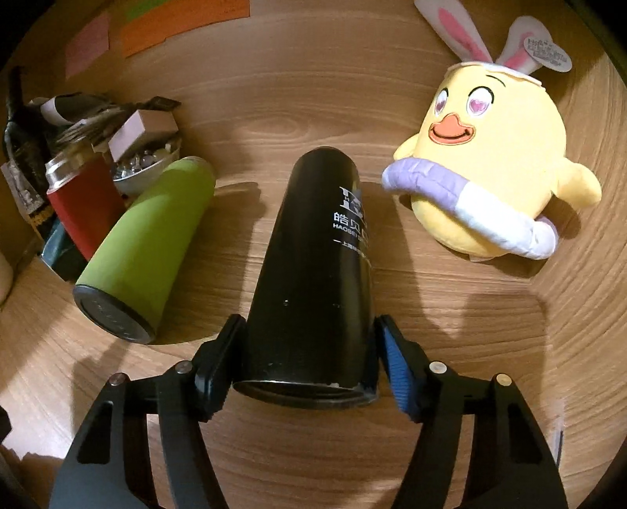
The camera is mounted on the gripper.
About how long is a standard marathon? A standard marathon is about 42.2 kilometres long.
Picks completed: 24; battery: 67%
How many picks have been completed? 24 picks have been completed.
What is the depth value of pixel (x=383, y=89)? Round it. 21cm.
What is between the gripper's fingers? A black bottle or tumbler
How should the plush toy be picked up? Gently, around its soft body
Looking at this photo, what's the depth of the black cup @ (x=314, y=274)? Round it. 10cm.
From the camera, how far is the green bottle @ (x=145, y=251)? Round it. 13cm.
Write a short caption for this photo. A robot gripper reaches around a black bottle on a wooden surface, with a yellow plush toy nearby.
